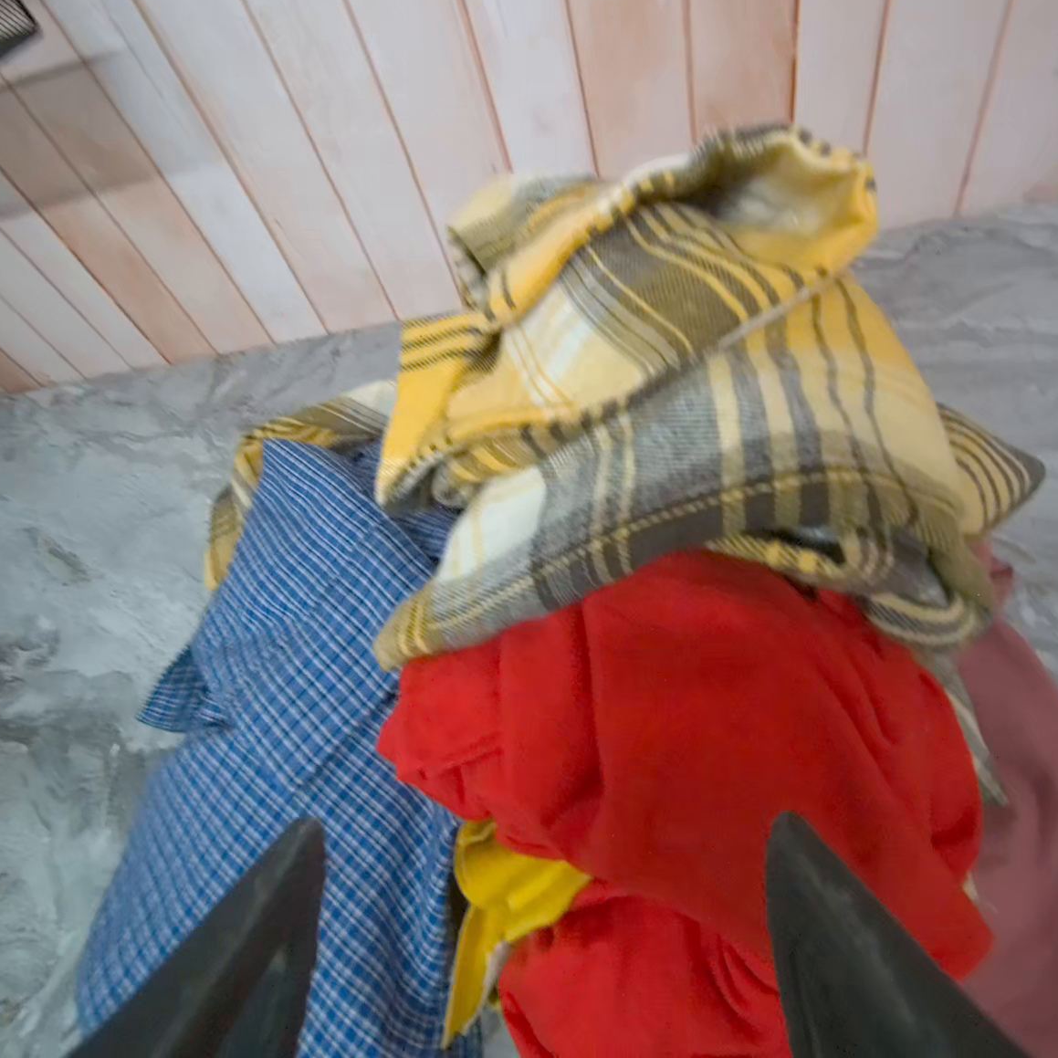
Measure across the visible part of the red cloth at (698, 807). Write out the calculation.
True span ≈ 11.5 cm
Opposite edges: (606, 588), (775, 991)
Span in pixels = √((775 - 606)² + (991 - 588)²) = 437 px
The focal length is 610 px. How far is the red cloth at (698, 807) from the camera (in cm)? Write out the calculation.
Distance = focal length × true span / span in pixels = 610 × 11.5 / 437 = 16.1 cm
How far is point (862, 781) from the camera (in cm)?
13.9
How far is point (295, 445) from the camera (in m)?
0.317
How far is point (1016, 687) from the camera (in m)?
0.247
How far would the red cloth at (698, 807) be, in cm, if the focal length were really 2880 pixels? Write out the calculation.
Distance = focal length × true span / span in pixels = 2880 × 11.5 / 437 = 75.8 cm
